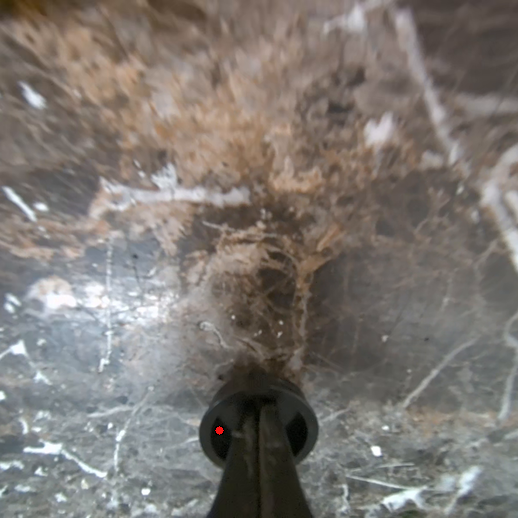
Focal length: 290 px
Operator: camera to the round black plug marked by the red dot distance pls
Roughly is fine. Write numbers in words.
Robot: Nine centimetres.
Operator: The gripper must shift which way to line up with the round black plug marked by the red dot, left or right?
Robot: Left.
